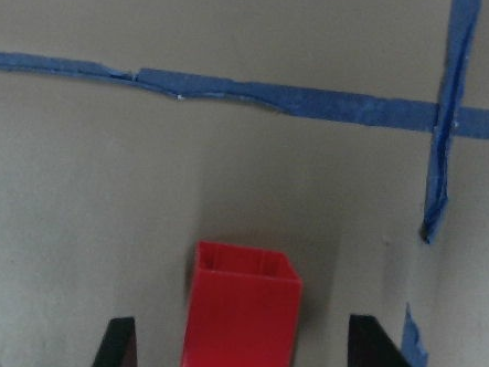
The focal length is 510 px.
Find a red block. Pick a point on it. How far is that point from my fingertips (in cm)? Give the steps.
Where the fingertips would meet: pixel (240, 340), depth ~ 16.0 cm
Red block: pixel (242, 334), depth ~ 14.7 cm
Ahead = object depth - fingertip depth = 14.7 - 16.0 = -1.3 cm
Right of the fingertips ~ -0.1 cm
Down from the fingertips ~ -0.7 cm
Straight-line distance = sqrt(ahead**2 + right**2 + down**2) = sqrt((-1.3)**2 + (-0.1)**2 + (-0.7)**2) = 1.5 cm
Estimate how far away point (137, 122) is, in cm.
17.4
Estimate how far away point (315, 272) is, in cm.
17.8
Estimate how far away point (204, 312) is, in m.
0.147
